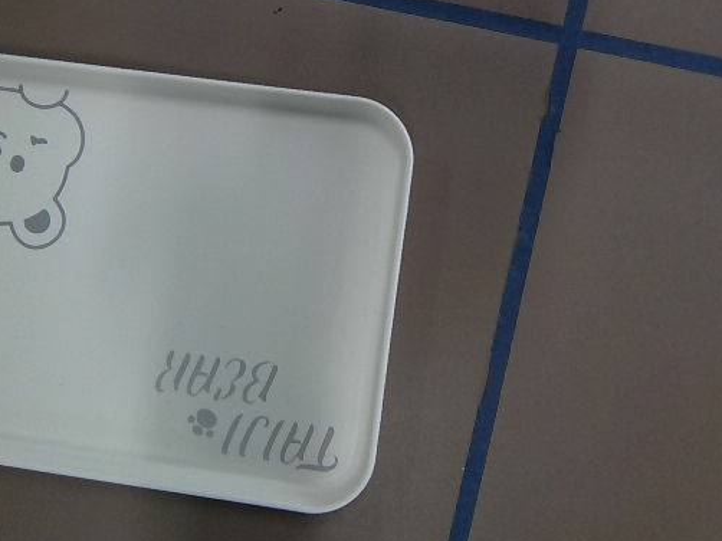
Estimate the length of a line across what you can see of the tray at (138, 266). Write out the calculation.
Real size ~ 22.4 cm
Opposite edges: (99, 479), (148, 74)
Size in the image = sqrt((148 - 99)**2 + (479 - 74)**2) = 408 px
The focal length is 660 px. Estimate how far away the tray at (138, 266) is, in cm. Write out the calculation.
Depth = focal length * real size / size in the image = 660 * 22.4 / 408 = 36.2 cm
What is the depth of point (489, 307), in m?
0.362
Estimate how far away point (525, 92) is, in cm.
36.3
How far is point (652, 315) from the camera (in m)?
0.359
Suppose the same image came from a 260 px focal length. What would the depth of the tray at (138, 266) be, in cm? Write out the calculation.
Depth = focal length * real size / size in the image = 260 * 22.4 / 408 = 14.3 cm
